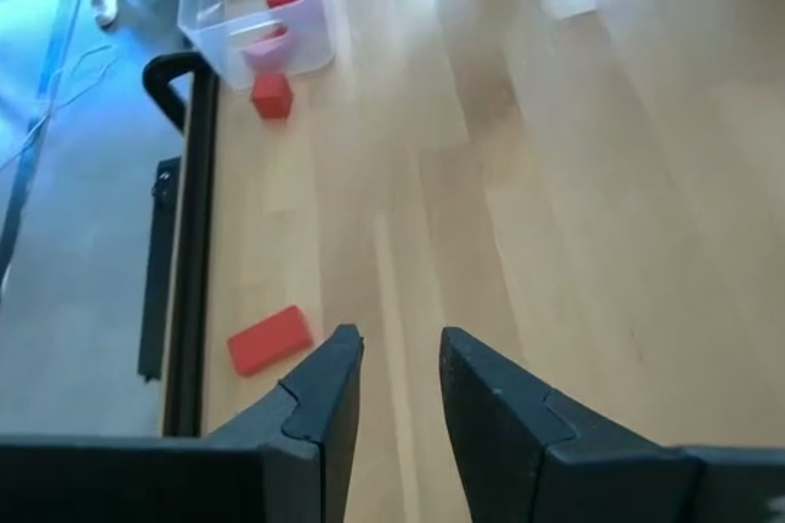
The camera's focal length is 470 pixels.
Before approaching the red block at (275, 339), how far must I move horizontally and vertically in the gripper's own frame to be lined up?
The sideways and vertical offset from the gripper's axis to the red block at (275, 339) is 74 millimetres to the left and 117 millimetres down.
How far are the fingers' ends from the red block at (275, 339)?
The fingertips are 260 millimetres from the red block at (275, 339).
